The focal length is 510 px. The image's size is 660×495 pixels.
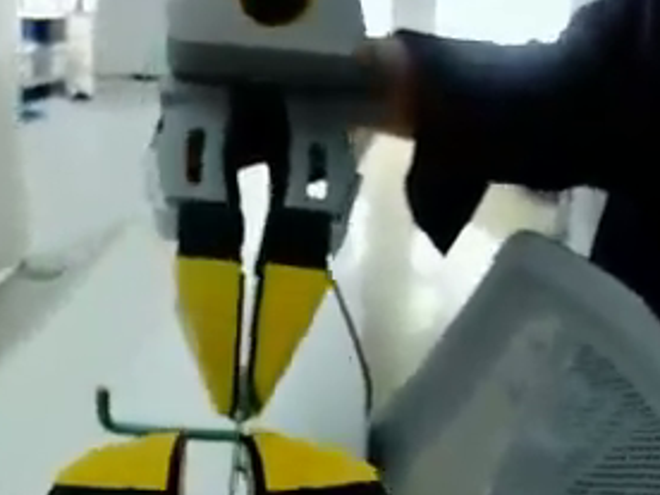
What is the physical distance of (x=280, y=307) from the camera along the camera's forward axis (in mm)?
153

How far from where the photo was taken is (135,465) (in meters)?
0.086

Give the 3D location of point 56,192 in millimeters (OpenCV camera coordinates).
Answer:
(-446, -86, 744)

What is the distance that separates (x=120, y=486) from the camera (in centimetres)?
7.7

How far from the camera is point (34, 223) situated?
0.612 metres

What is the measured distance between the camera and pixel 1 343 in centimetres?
37.0

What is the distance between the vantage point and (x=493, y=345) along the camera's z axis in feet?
0.995

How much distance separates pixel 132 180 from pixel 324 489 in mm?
845

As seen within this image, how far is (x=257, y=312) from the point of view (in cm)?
15.1

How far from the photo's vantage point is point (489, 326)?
31.2 centimetres

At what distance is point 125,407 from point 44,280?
0.226 meters

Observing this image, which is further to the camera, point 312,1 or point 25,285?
point 25,285

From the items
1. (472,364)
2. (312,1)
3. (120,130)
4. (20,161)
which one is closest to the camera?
(312,1)

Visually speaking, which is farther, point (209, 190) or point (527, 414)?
point (527, 414)

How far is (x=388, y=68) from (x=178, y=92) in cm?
12.6

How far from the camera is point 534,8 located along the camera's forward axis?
16.035ft

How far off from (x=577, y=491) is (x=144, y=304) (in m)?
0.411

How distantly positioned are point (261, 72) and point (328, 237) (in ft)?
0.232

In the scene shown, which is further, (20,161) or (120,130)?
(120,130)

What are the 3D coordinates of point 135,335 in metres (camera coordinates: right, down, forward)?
(-0.168, 0.081, 0.422)

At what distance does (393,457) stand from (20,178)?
46.5 cm

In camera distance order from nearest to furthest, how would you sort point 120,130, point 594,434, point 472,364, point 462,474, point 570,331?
point 594,434
point 570,331
point 462,474
point 472,364
point 120,130

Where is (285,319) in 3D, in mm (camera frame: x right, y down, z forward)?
(-13, 21, 152)
